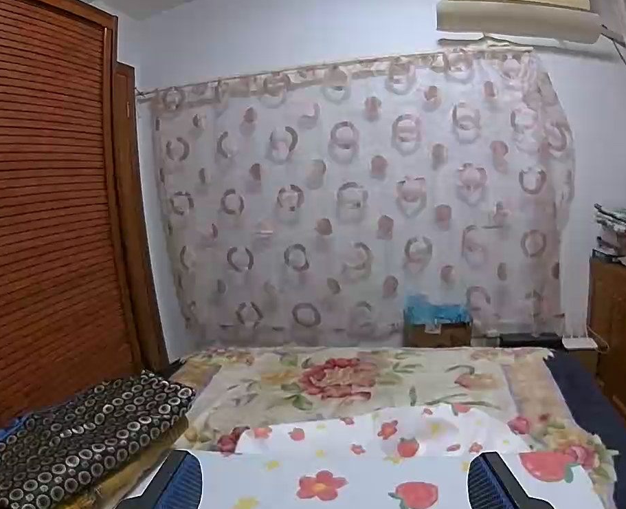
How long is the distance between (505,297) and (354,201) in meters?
0.865

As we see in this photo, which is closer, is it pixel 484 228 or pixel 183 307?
pixel 484 228

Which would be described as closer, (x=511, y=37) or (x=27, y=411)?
(x=27, y=411)

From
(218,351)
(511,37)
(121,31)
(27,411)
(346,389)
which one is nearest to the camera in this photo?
(27,411)

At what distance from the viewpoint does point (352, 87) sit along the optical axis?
77.93 inches

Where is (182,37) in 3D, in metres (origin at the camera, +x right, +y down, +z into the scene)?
(-0.741, -1.273, 2.138)

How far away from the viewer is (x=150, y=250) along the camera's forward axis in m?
2.234

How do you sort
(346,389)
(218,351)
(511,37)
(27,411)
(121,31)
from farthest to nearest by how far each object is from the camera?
(121,31)
(511,37)
(218,351)
(346,389)
(27,411)

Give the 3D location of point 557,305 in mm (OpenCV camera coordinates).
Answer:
(1202, 202, 1853)

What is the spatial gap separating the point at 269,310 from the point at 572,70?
2.018m

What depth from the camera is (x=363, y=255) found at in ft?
6.814

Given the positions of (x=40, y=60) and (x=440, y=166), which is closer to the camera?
(x=40, y=60)

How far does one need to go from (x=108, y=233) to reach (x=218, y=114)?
3.530 ft

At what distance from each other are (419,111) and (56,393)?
1857mm

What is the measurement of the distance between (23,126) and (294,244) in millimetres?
1439

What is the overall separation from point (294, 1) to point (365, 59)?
527 mm

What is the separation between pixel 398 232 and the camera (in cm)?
203.0

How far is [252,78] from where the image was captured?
206.5 centimetres

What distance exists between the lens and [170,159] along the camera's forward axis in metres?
2.215

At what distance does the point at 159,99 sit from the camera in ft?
7.138

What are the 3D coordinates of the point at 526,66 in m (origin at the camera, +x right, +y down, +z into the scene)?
(0.998, -0.978, 1.761)

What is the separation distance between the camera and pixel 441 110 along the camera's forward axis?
190.4cm

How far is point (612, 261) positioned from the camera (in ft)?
5.318
